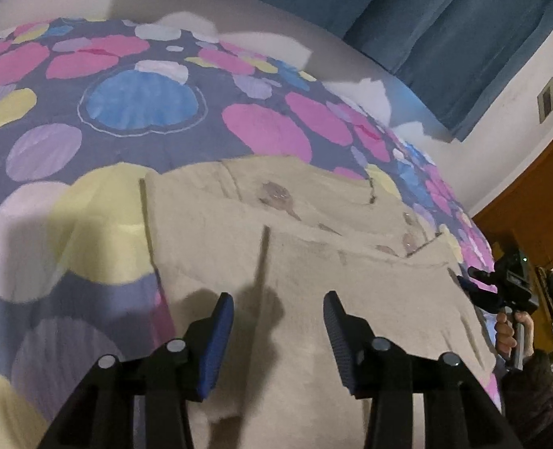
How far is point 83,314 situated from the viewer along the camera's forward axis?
0.090m

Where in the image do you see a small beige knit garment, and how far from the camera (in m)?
(318, 253), 0.192 m

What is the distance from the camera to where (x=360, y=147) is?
17.30 inches

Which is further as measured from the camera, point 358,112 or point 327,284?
point 358,112

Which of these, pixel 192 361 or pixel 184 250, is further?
pixel 184 250

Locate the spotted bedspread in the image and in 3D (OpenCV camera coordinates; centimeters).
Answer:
(142, 101), at (-14.6, -13.6, 21.2)

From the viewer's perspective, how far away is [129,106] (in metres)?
0.199

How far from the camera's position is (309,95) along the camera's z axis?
0.478 meters

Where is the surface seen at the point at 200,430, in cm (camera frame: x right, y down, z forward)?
(-3.6, 9.6, 7.9)

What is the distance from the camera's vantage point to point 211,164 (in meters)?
0.205

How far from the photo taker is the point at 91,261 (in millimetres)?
108

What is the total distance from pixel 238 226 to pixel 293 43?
61.5 cm

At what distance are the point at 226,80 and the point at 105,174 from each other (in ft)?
0.877

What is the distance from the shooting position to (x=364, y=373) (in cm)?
6.3

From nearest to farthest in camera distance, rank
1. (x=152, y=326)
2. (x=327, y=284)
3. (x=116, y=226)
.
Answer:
(x=152, y=326) → (x=116, y=226) → (x=327, y=284)

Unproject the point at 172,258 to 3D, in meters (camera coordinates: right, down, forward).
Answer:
(-0.062, 0.020, 0.136)

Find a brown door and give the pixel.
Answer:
(538, 197)

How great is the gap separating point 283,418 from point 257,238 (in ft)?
0.398

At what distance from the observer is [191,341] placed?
77mm

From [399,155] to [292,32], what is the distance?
439 millimetres
